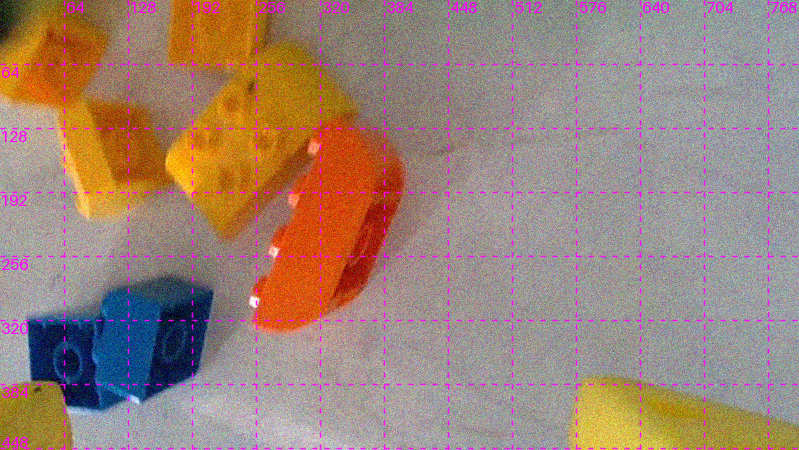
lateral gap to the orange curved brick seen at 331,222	5 millimetres to the right
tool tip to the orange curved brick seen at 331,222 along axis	83 millimetres
